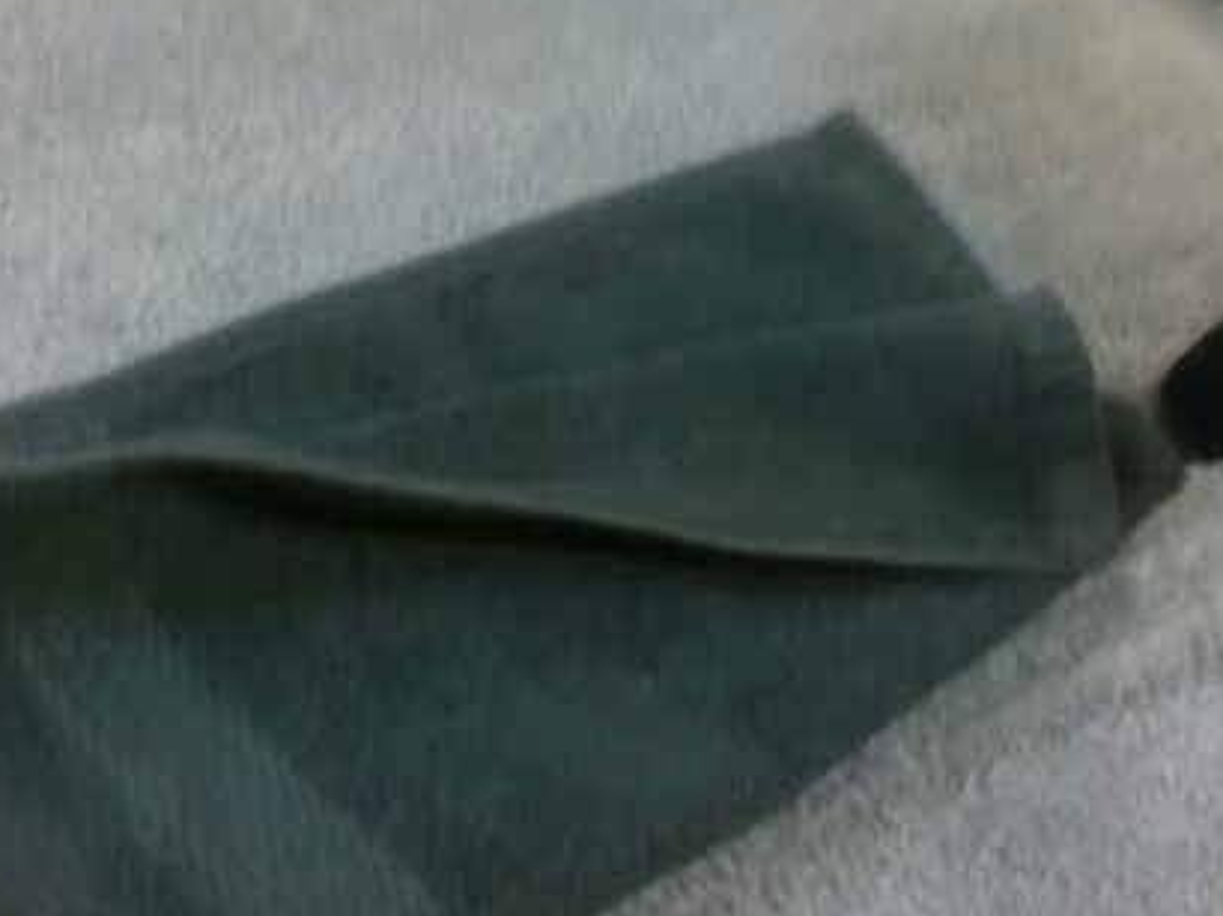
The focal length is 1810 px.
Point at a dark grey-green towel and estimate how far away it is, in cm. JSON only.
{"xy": [216, 699], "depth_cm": 29.2}
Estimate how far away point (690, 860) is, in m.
0.35
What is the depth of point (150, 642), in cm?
28.9
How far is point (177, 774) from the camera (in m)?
0.28
